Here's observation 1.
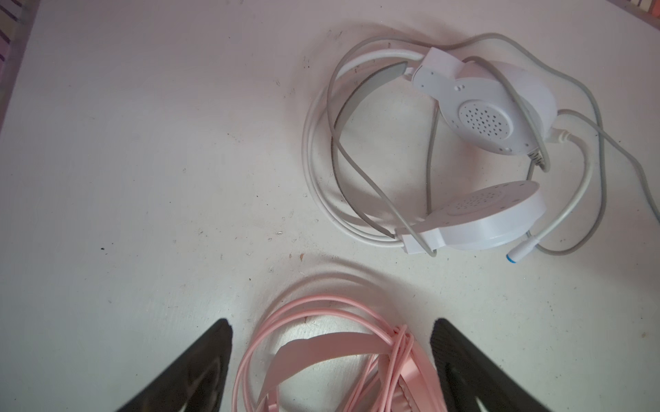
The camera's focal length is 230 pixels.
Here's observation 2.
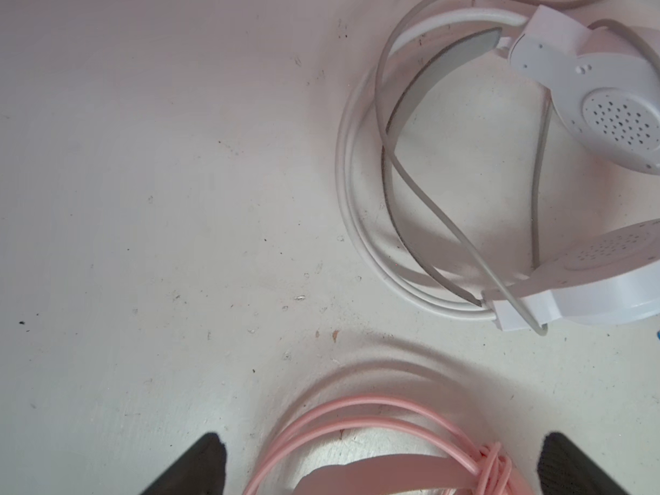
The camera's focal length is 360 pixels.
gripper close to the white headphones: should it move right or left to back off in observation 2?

left

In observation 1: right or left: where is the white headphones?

right

